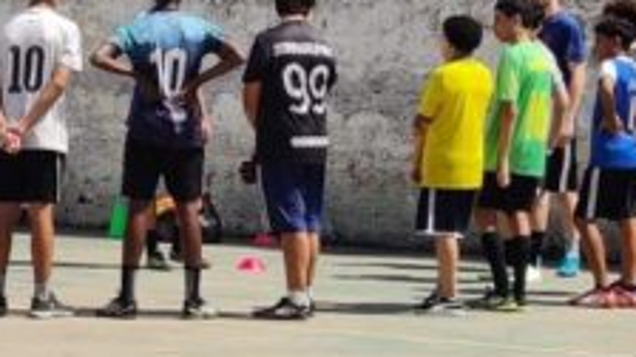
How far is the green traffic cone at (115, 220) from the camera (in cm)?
1845.3
